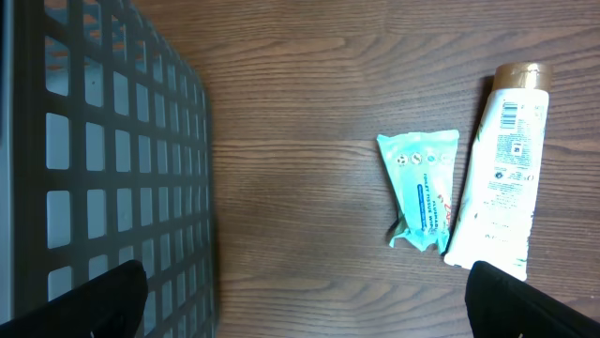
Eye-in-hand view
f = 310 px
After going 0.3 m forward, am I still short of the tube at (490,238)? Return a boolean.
False

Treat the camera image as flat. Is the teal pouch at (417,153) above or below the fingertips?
Above

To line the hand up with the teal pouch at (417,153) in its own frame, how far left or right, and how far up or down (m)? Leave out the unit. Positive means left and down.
-0.121, 0.051

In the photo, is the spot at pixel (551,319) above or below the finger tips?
Below

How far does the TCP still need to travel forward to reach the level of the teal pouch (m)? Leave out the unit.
0.220

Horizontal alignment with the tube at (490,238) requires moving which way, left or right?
right

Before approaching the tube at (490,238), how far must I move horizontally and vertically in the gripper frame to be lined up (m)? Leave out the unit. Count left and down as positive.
-0.192, 0.125

